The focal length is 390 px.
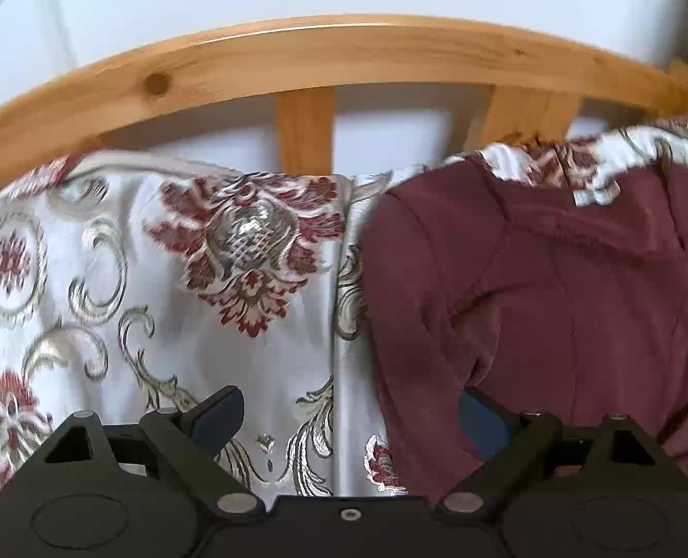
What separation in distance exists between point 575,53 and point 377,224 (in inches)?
10.18

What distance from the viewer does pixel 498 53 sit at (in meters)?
0.262

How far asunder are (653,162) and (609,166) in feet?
0.178

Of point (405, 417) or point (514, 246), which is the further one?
point (514, 246)

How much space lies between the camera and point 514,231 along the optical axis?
0.915ft

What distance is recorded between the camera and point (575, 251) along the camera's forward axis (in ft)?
0.882

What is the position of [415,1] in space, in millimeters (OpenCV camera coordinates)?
(62, -250, 273)

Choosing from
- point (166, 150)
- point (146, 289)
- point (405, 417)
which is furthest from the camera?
point (166, 150)

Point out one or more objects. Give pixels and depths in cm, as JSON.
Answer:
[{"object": "curved wooden bed rail", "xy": [347, 48], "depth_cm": 24.1}]

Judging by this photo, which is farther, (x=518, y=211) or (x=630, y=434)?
(x=518, y=211)

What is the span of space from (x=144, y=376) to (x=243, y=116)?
0.733 ft

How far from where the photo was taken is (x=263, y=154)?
1.082 ft

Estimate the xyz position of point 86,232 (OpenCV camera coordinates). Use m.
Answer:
(-0.191, -0.037, 0.238)

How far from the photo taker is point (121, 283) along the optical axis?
251 millimetres

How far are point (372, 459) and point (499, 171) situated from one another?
0.268m

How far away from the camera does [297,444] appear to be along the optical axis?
0.804 feet

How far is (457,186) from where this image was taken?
0.292m

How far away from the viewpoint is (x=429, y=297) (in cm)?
26.0
